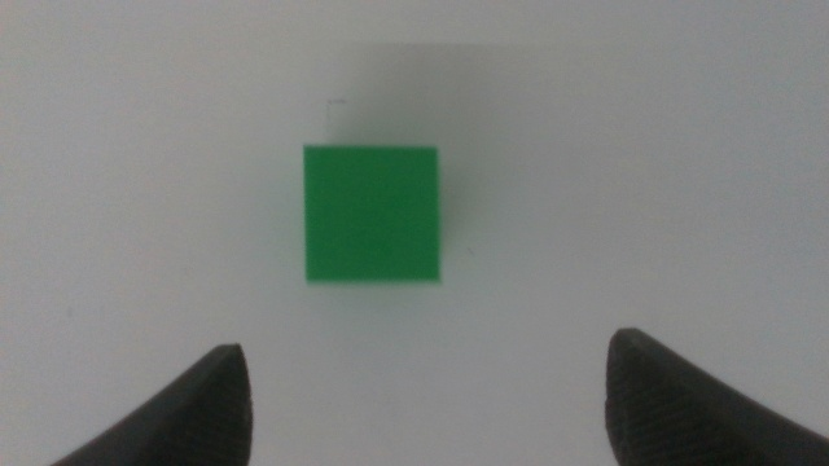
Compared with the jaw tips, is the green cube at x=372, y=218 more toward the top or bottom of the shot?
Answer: Top
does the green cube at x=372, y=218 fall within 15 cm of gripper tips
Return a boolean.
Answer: True
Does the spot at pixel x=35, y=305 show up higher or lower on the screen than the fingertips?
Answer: Higher
